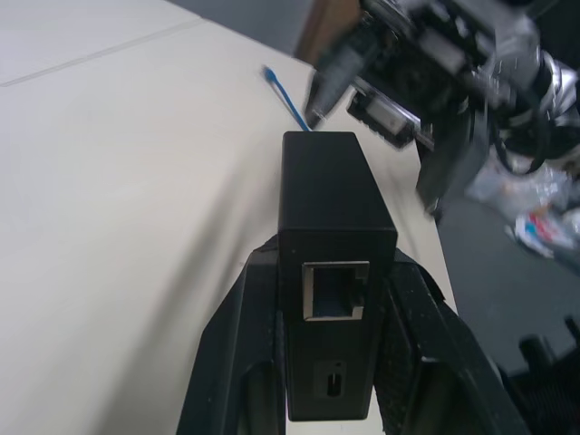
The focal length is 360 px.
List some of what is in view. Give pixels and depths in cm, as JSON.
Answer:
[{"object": "box", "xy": [332, 236], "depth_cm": 6.5}]

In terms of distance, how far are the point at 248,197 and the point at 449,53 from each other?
173 mm

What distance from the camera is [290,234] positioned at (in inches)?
2.57

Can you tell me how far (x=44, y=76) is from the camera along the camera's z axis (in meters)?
0.295

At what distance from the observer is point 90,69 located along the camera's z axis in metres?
0.328

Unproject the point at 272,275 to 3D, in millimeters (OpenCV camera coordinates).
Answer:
(-4, 12, 77)

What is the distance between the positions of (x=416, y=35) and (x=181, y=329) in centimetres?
17.3

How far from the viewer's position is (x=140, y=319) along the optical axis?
0.576 feet

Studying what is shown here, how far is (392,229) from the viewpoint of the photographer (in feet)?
0.216

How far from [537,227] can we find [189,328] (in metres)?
1.179

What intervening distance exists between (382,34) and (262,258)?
0.117 metres

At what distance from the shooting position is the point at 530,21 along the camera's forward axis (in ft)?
0.683

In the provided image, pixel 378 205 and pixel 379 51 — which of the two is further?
pixel 379 51

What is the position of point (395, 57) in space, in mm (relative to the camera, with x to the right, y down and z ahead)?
(45, -69, 151)

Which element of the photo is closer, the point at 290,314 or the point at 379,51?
the point at 290,314

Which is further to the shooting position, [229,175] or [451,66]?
[229,175]

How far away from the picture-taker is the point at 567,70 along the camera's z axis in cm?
27.7

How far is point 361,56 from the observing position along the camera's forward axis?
14.6 cm
